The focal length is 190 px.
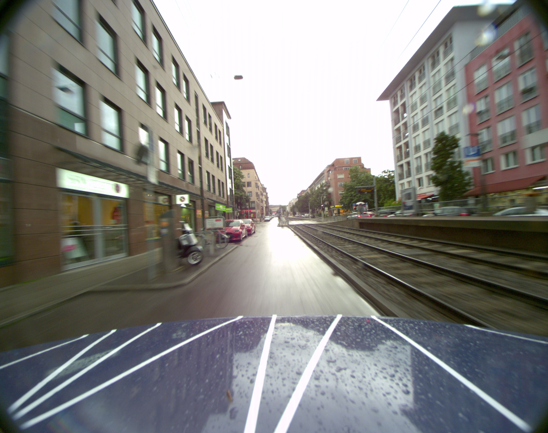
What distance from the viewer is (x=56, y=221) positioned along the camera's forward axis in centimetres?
566

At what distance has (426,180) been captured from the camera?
2541cm

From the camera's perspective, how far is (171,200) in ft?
39.2

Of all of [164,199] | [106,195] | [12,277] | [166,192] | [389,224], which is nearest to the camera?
[12,277]

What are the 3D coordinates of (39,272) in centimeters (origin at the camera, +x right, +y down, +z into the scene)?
(-634, 145, 518)

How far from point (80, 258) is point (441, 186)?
32.0 m

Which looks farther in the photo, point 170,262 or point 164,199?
point 164,199

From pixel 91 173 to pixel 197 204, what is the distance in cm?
902

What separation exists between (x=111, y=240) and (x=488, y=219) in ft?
51.1

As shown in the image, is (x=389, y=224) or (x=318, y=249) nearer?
(x=318, y=249)

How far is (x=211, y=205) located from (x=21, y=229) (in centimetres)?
1451

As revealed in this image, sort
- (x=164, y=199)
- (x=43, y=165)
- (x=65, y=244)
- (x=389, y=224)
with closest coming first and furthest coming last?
(x=43, y=165) → (x=65, y=244) → (x=164, y=199) → (x=389, y=224)

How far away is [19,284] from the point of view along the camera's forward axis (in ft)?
15.7

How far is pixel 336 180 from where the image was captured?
64.1m

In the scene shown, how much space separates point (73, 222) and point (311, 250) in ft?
34.0

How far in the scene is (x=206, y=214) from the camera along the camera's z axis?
17736 mm

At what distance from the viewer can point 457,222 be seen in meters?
8.30

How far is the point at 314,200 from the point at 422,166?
41.9 metres

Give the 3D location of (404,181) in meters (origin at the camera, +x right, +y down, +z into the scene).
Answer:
(20.34, -5.76, 30.12)

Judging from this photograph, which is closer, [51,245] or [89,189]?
[51,245]

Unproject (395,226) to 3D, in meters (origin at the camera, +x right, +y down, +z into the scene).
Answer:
(8.72, 0.57, 13.97)

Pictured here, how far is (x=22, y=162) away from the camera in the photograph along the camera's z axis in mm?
5016

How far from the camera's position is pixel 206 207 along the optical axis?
17.7 metres
